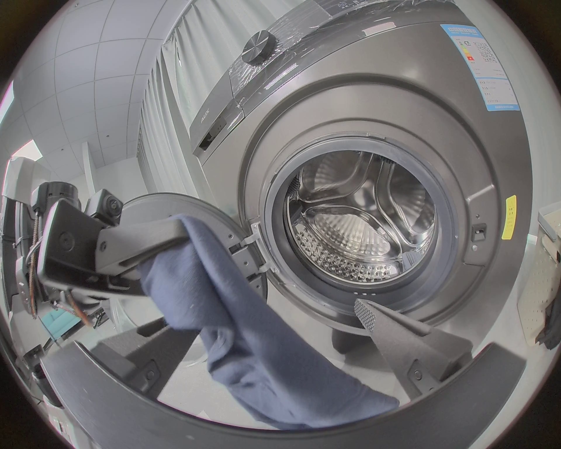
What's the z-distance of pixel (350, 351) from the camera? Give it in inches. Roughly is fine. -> around 13 in
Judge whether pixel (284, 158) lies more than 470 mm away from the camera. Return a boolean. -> false
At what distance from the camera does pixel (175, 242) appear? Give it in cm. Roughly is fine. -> around 7 cm
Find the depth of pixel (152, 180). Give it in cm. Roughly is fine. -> around 214 cm
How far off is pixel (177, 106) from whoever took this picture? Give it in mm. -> around 1024 mm
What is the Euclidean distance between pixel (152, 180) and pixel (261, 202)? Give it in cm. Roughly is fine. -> around 300 cm
